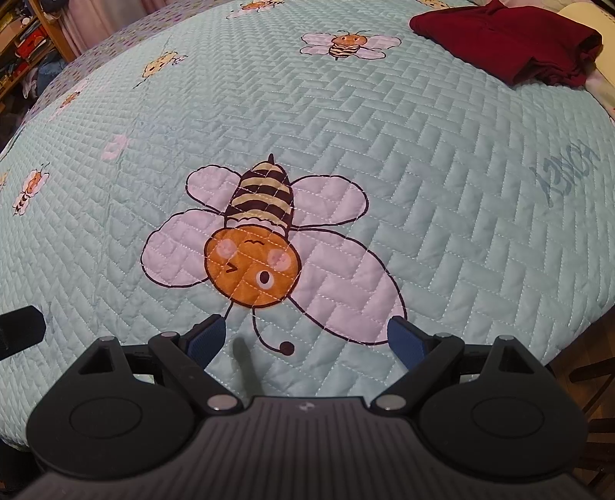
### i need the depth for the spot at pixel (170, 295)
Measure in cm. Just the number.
18.3

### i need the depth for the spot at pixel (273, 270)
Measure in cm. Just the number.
17.9

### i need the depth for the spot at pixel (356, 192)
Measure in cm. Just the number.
19.5

